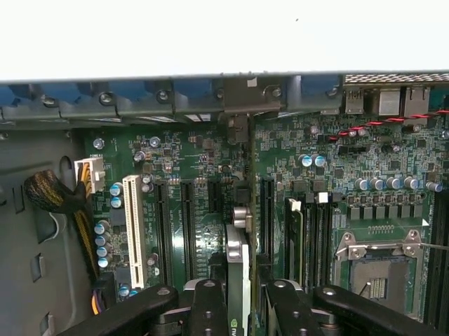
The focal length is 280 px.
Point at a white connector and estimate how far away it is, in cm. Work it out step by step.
Position in the image: (131, 182)
Endpoints: (127, 232), (144, 231)
Size in pixels = sqrt((144 - 127)^2 + (232 - 231)^2) = 17 px
Actual size: about 1.3 cm
Depth = focal length * actual size / size in pixels = 280 * 1.3 / 17 = 21.4 cm
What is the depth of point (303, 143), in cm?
21.3
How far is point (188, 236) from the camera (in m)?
0.22
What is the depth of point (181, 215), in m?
0.22
